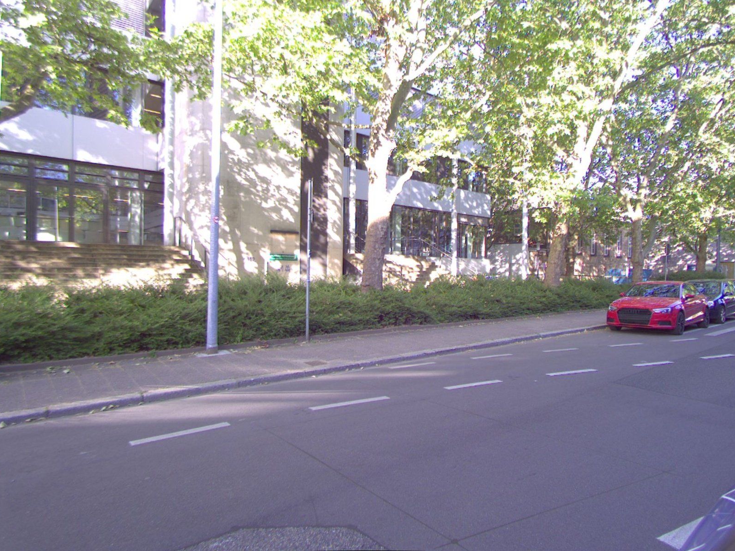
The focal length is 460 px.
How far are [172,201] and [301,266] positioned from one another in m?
5.33

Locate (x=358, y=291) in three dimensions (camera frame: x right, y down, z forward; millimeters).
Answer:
(-219, 390, 11233)

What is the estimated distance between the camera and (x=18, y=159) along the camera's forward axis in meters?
20.5

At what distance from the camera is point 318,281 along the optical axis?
11941 mm

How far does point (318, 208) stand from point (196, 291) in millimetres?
9987

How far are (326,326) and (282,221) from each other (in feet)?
29.9

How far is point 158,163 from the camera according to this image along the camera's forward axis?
19.3 metres

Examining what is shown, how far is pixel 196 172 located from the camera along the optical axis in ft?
54.2

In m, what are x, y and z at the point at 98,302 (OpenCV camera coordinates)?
(-4.60, 0.45, 7.84)

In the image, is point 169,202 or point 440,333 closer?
point 440,333

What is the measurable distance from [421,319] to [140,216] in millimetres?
13877

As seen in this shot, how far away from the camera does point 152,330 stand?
775cm

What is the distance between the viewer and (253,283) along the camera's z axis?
10428mm

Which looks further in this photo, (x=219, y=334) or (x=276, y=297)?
(x=276, y=297)

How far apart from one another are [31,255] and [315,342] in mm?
9297

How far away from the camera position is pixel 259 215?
17.4 m

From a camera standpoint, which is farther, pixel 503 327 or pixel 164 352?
pixel 503 327

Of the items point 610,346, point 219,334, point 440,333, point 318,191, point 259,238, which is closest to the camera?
point 219,334

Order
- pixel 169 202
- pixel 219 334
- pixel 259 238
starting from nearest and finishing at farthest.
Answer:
pixel 219 334, pixel 169 202, pixel 259 238

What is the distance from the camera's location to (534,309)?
1513 cm

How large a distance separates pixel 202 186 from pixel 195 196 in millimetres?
448

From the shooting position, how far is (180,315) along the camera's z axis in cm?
833

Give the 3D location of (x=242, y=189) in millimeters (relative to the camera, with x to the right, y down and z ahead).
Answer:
(-4640, -3085, 16939)
